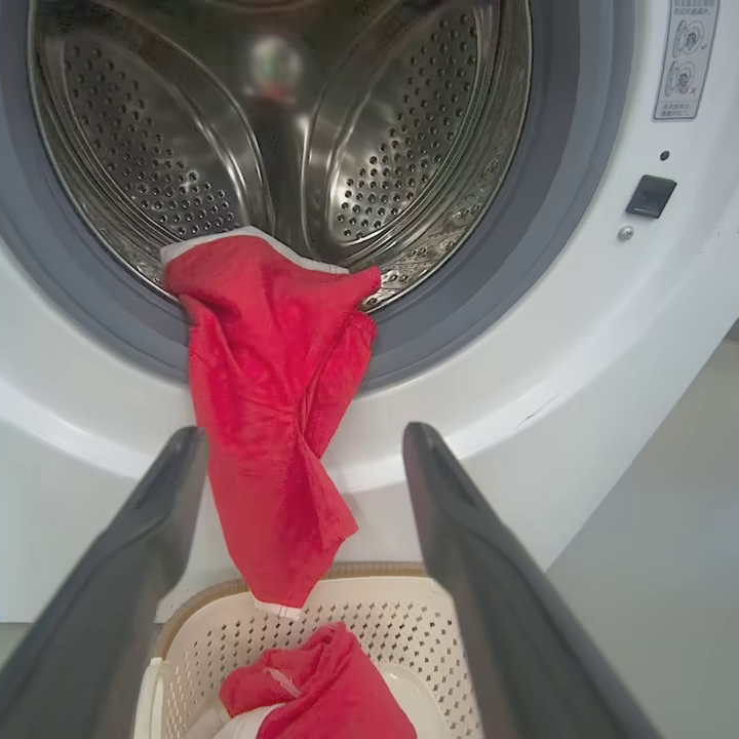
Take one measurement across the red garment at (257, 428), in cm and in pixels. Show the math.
True size ≈ 23.8 cm
Edge pixels: (244, 576), (275, 248)
Apparent size = √((275 - 244)² + (576 - 248)²) = 329 px
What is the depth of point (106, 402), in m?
0.322
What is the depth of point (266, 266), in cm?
35.3
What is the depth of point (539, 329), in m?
0.316
